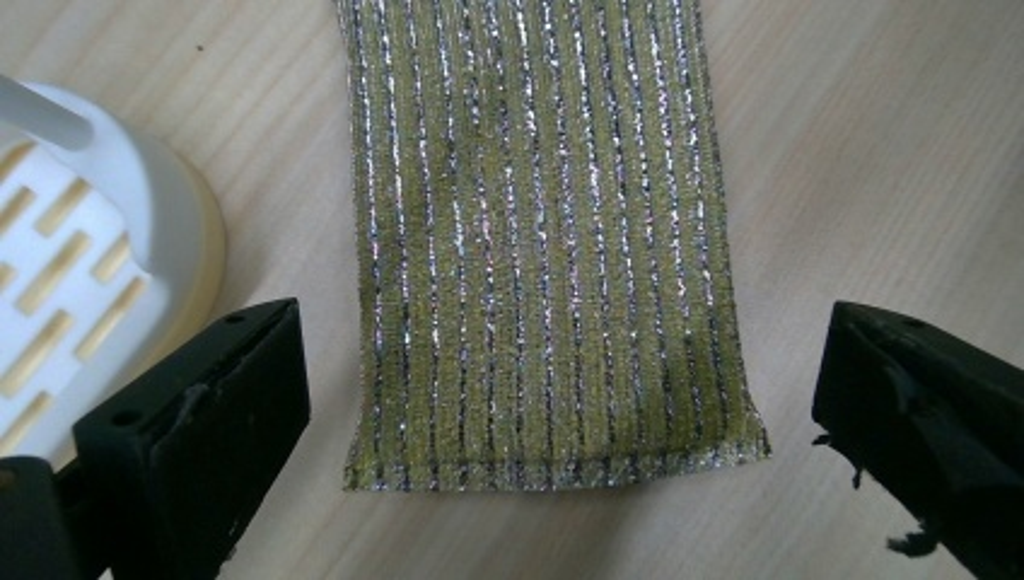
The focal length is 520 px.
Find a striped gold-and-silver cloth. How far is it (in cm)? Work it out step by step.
Position in the image: (551, 363)
Endpoints: (359, 246), (726, 241)
Size in the image = sqrt((726 - 359)**2 + (246 - 241)**2) = 367 px
Real size ~ 9.2 cm
Distance = focal length * real size / size in the image = 520 * 9.2 / 367 = 13.0 cm
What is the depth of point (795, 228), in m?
0.132
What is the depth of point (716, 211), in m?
0.132
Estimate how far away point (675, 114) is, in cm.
13.6
